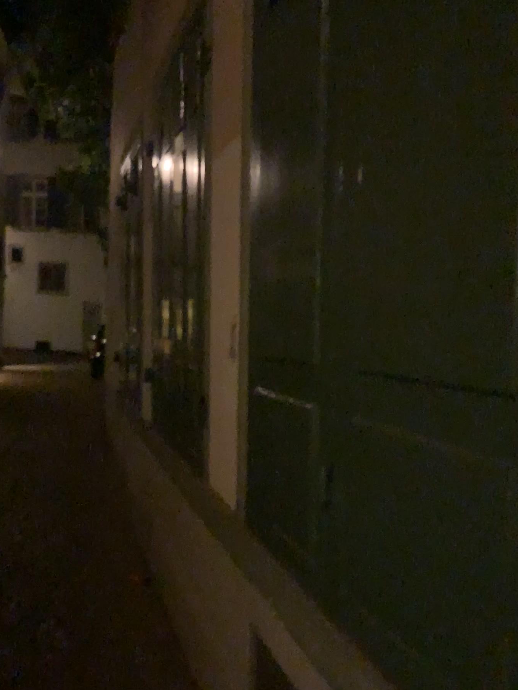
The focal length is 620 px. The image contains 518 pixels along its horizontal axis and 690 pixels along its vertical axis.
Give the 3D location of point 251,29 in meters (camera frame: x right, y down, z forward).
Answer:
(-0.03, -1.04, 2.05)

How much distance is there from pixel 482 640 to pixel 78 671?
7.65ft

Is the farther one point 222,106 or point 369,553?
point 222,106

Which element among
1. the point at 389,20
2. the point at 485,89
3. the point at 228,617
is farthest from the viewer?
the point at 228,617

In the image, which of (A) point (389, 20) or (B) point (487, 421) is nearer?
(B) point (487, 421)

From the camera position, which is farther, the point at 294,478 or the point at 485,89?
the point at 294,478

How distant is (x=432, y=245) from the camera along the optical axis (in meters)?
1.05

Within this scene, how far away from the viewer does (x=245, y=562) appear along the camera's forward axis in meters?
2.06

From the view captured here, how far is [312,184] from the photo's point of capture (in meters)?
1.56

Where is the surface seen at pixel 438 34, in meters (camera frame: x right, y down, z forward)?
(0.30, -0.52, 1.04)

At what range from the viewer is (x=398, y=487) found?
1155mm

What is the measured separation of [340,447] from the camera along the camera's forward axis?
1.39m

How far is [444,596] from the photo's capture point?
3.33 ft

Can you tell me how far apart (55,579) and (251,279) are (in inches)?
102

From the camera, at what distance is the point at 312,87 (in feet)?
5.11

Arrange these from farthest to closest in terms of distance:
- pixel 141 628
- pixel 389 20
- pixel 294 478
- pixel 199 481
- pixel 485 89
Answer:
pixel 141 628, pixel 199 481, pixel 294 478, pixel 389 20, pixel 485 89

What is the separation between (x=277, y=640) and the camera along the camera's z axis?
1.78 metres

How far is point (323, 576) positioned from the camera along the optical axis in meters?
1.48

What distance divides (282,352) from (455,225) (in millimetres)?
827

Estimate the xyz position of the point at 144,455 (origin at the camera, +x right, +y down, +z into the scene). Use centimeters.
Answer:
(-81, 78, 441)

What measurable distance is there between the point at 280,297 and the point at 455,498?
899 mm

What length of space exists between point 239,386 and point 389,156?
1.16 metres

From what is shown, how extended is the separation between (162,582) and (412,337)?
2.70 metres
